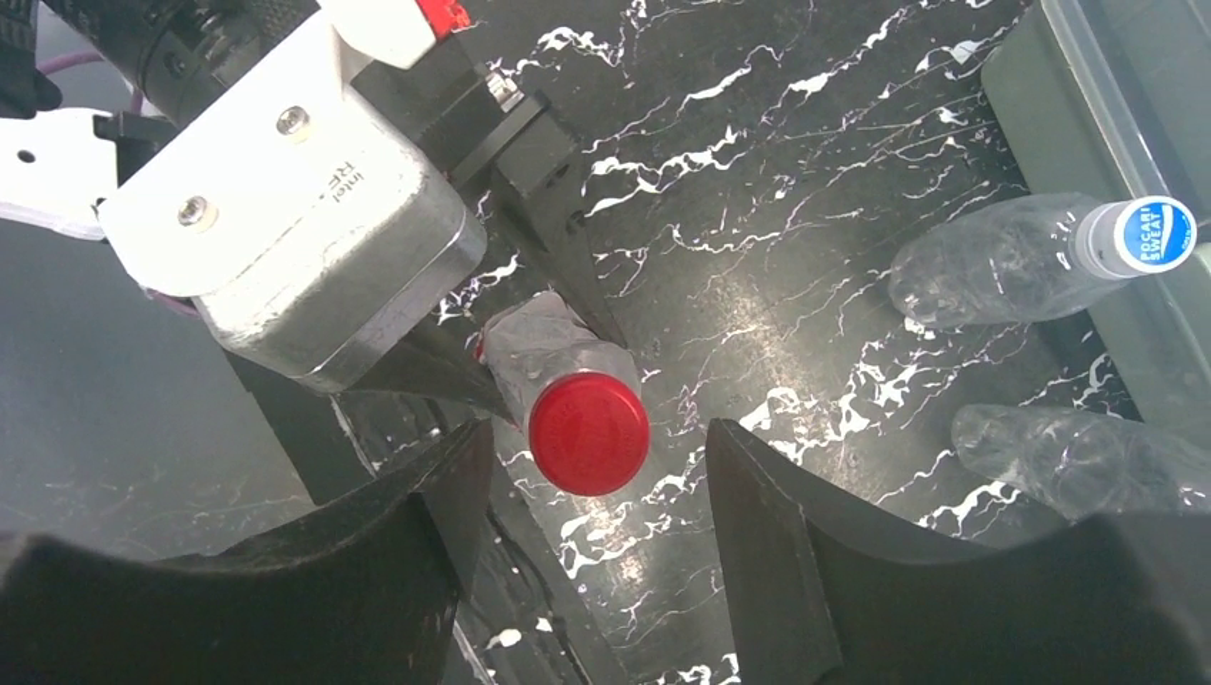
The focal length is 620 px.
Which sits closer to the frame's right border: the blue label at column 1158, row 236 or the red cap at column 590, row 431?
the blue label
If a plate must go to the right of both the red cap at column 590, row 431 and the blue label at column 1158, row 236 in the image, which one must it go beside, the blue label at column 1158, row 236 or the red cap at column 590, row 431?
the blue label
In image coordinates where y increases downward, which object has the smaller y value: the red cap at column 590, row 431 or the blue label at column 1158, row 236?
the blue label
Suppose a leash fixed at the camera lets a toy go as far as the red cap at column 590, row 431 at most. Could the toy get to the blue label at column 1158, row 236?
no
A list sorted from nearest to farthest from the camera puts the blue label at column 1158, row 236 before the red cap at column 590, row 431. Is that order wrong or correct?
wrong
